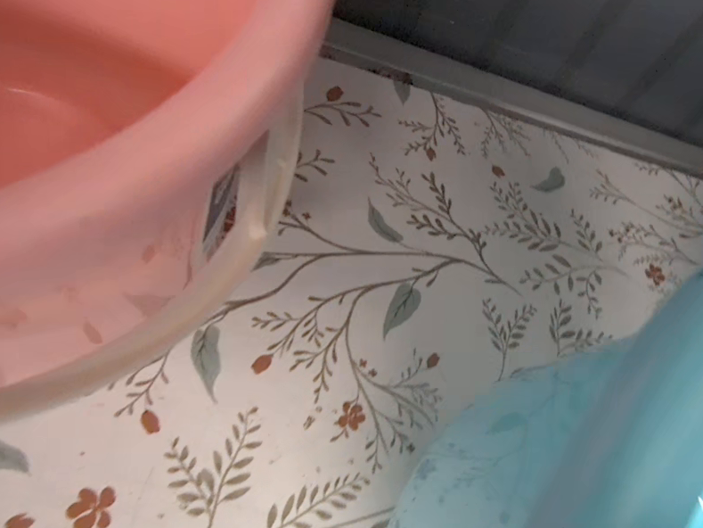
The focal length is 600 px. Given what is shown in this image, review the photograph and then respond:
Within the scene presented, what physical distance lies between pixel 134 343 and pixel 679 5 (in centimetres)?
34.8

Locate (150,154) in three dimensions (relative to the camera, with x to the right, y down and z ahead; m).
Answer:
(-0.034, -0.018, 0.124)

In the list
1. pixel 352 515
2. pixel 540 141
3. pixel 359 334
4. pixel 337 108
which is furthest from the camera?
pixel 540 141

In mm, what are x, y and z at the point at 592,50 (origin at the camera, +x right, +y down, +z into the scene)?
(161, -134, 386)

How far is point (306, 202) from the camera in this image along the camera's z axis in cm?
33.3

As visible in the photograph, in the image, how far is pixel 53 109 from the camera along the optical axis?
0.32 metres

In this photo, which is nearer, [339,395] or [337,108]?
[339,395]

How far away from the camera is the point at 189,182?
128 mm

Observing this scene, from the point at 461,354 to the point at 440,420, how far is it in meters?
0.04

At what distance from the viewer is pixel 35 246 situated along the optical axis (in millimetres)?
116

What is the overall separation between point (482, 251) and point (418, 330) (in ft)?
0.20

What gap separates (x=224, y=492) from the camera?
27.6cm

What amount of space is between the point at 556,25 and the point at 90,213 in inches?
13.31

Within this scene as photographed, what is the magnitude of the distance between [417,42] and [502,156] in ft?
0.31

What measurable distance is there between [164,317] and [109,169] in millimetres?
65

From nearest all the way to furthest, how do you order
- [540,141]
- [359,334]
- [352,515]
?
[352,515] < [359,334] < [540,141]

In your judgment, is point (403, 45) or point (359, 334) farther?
point (403, 45)

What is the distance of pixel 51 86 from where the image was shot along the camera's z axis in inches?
12.76

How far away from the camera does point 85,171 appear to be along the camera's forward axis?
4.74 inches

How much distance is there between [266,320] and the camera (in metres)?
0.31

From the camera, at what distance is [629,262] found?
36.4 cm

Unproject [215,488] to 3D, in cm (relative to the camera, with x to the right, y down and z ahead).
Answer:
(-5.5, 9.2, 27.6)
